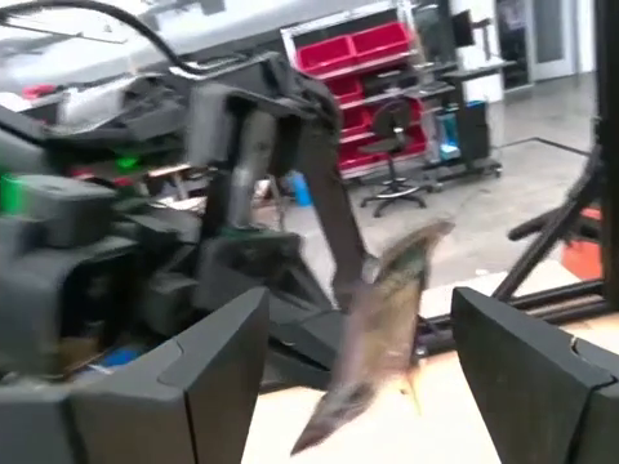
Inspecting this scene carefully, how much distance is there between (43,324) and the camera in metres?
0.144

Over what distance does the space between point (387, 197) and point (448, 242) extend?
3.413 feet

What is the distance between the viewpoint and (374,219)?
3.630 metres

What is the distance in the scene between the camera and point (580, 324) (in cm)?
60.2

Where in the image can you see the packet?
(379,324)

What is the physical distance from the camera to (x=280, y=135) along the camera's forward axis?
204 millimetres

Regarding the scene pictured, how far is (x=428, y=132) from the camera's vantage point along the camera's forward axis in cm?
396.0

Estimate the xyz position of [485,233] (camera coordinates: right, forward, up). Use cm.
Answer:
(121.0, 281.6, -1.3)

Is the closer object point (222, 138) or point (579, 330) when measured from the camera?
point (222, 138)

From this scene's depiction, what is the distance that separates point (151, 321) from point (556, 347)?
0.161 meters

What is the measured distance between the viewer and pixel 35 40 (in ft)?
14.820

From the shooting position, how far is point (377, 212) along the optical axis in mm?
3768

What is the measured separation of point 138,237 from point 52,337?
2.11 inches

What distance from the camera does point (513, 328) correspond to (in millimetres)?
77

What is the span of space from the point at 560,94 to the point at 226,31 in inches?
174.61

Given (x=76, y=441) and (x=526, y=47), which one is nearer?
(x=76, y=441)

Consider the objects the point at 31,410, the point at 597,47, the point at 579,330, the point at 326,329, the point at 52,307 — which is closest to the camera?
the point at 31,410

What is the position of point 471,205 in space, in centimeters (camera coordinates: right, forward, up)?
(131.5, 333.6, 21.4)
